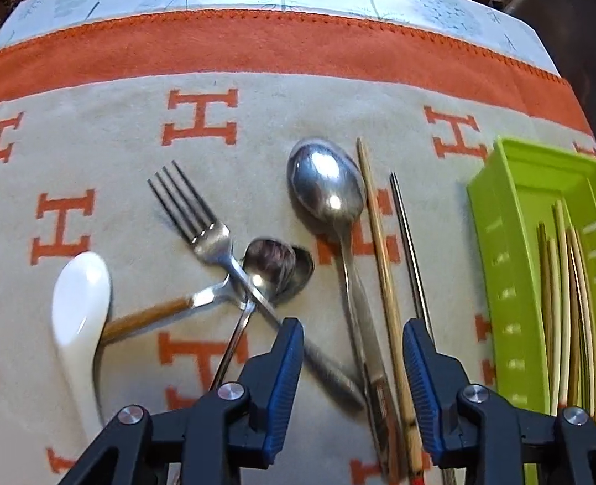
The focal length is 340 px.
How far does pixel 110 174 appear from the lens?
0.582 feet

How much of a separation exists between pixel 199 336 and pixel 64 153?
0.15 m

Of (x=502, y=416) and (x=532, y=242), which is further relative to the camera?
(x=532, y=242)

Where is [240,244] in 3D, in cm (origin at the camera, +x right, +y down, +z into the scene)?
(-3.0, 0.1, 17.5)

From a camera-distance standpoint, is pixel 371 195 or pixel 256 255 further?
pixel 371 195

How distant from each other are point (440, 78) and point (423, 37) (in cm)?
5.1

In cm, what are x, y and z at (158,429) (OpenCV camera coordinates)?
(-3.7, 4.6, 7.2)

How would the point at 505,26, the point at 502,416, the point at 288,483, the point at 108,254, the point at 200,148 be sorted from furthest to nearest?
the point at 505,26
the point at 200,148
the point at 108,254
the point at 288,483
the point at 502,416

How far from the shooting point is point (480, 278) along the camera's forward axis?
0.18m

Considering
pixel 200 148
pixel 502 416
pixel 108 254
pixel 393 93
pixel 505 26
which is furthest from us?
pixel 505 26

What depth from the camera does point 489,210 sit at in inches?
6.96

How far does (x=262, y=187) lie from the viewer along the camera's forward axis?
0.18 metres

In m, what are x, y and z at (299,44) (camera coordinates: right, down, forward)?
(-0.003, -0.145, 0.221)

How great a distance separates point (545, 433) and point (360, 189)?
0.15 metres

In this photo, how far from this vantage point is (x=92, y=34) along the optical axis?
0.21m

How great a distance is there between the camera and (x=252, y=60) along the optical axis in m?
0.21

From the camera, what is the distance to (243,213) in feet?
0.59

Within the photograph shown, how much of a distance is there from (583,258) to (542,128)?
4.87 inches

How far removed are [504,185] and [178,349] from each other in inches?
7.50

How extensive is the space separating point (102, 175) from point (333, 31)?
7.72 inches

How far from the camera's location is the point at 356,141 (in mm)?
201

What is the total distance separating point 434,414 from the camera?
0.07 m
